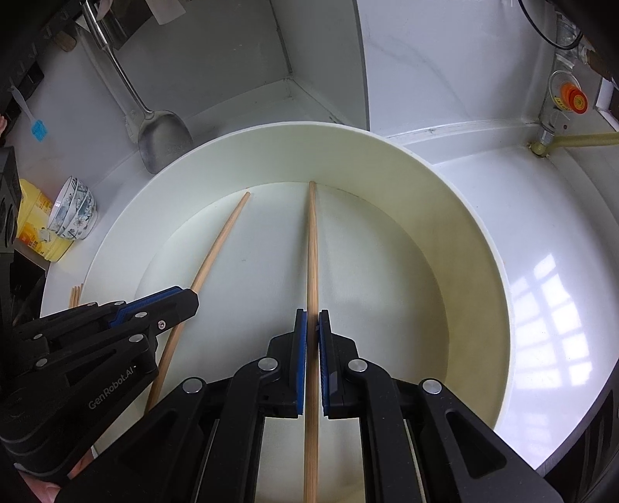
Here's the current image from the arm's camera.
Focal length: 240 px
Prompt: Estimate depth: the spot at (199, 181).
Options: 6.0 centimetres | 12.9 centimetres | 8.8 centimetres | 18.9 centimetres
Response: 18.9 centimetres

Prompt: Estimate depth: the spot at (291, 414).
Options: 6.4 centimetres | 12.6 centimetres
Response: 6.4 centimetres

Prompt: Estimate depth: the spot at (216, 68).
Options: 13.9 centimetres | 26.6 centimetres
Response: 26.6 centimetres

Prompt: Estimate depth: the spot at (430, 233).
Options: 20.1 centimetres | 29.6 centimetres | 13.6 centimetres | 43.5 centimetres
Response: 13.6 centimetres

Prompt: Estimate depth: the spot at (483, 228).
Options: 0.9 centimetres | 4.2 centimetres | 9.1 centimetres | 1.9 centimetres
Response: 9.1 centimetres

